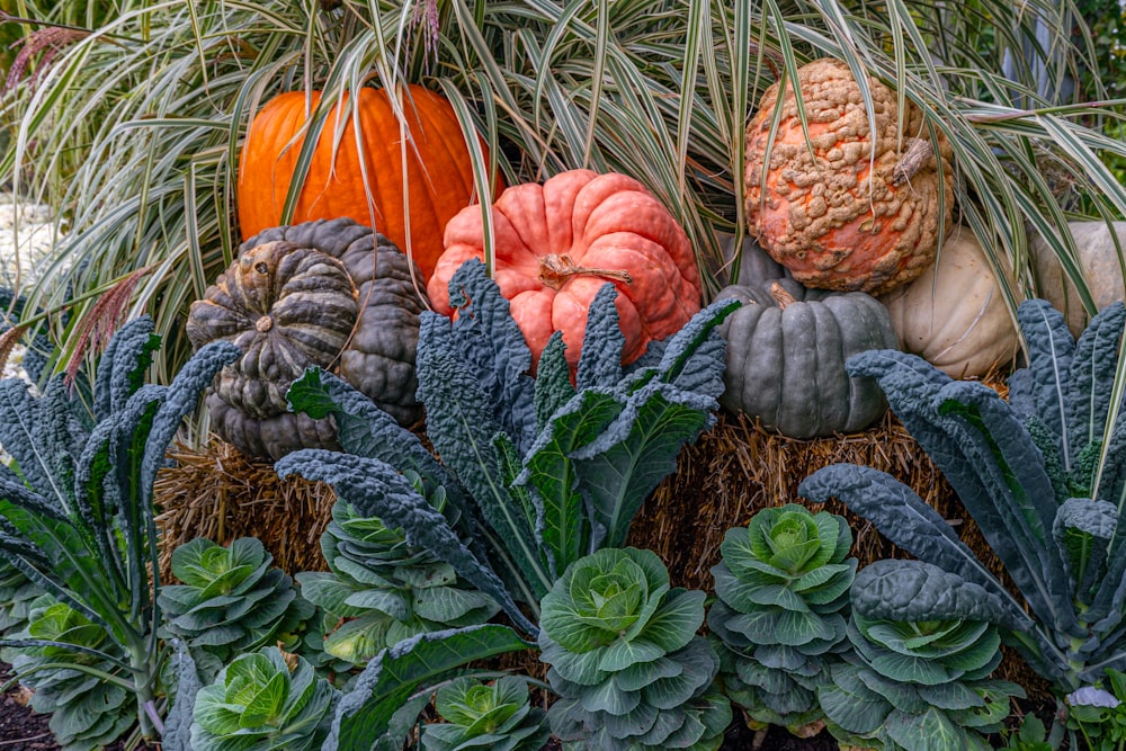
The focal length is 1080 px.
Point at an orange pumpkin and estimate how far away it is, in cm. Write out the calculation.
Position in the image: (580, 258)
Opposite edges: (445, 240), (697, 274)
Size in the image = sqrt((697 - 445)^2 + (274 - 240)^2) = 254 px
Real size ≈ 34.6 cm
Depth = focal length * real size / size in the image = 1080 * 34.6 / 254 = 147.1 cm
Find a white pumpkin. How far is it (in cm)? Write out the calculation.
Position in the image: (955, 312)
Opposite edges: (943, 244), (970, 376)
Size in the image = sqrt((970 - 943)^2 + (376 - 244)^2) = 135 px
Real size ≈ 18.8 cm
Depth = focal length * real size / size in the image = 1080 * 18.8 / 135 = 150.4 cm
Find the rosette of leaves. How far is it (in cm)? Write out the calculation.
Position in the image: (782, 611)
Opposite edges: (766, 724), (795, 506)
Size in the image = sqrt((795 - 766)^2 + (724 - 506)^2) = 220 px
Real size ≈ 25.7 cm
Depth = focal length * real size / size in the image = 1080 * 25.7 / 220 = 126.2 cm
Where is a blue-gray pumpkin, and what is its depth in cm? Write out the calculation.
Position in the image: (306, 329)
Opposite edges: (212, 423), (396, 248)
Size in the image = sqrt((396 - 212)^2 + (423 - 248)^2) = 254 px
Real size ≈ 34.4 cm
Depth = focal length * real size / size in the image = 1080 * 34.4 / 254 = 146.3 cm
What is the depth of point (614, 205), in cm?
145.6
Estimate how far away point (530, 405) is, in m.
1.366
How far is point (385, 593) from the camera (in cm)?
129.3
